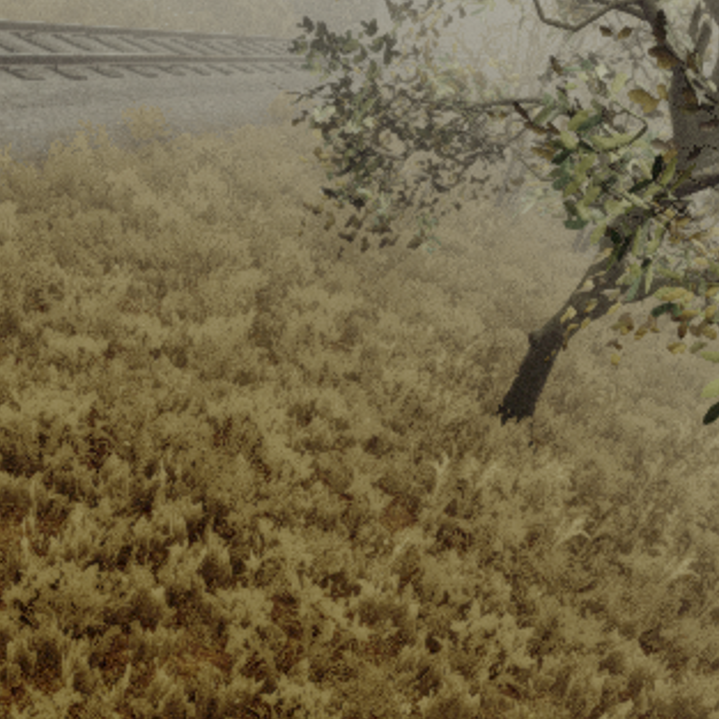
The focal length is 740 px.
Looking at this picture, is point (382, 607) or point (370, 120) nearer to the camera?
point (382, 607)

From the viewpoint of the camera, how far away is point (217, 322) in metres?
7.49

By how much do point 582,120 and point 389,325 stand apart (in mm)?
5018

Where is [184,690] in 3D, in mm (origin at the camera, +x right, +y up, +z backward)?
(-1026, -1959, -4098)

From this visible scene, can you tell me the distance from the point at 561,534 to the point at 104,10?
19.7 m

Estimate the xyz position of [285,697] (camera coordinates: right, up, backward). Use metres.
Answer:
(-0.43, -2.02, -4.12)

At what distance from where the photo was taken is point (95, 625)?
14.4 feet

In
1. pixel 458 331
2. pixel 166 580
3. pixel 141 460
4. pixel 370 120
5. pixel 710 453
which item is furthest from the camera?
pixel 458 331

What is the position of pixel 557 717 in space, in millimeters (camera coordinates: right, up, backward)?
(1433, -2602, -4989)

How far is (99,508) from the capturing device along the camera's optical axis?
195 inches

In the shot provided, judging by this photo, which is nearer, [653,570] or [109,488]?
[109,488]

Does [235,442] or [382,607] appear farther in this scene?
[235,442]

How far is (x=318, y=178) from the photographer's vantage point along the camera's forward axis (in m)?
14.0

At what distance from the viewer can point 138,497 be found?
553 cm

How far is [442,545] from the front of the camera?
20.7 ft

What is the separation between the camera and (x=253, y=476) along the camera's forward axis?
577 cm

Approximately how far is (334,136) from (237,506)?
5.24 metres

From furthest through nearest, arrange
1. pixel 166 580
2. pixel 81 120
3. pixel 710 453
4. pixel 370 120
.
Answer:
1. pixel 81 120
2. pixel 370 120
3. pixel 710 453
4. pixel 166 580

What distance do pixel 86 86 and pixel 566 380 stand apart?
359 inches

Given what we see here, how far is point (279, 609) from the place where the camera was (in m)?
5.08

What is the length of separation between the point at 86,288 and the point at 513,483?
15.6ft

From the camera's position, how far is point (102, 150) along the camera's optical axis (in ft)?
34.8

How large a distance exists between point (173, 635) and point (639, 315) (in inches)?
448
